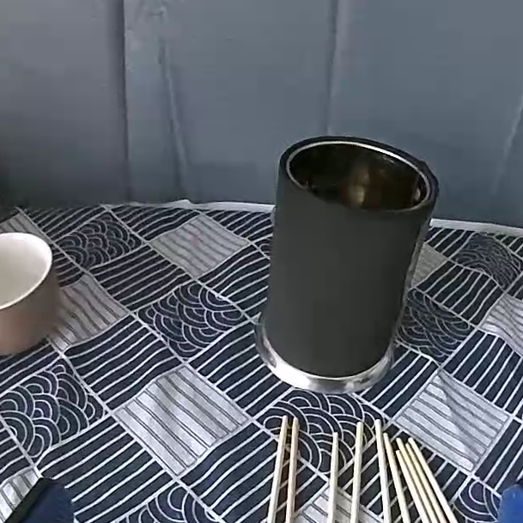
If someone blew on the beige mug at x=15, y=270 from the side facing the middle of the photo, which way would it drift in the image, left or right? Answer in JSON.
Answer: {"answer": "left"}
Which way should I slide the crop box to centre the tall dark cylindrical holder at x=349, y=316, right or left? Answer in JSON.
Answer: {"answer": "right"}
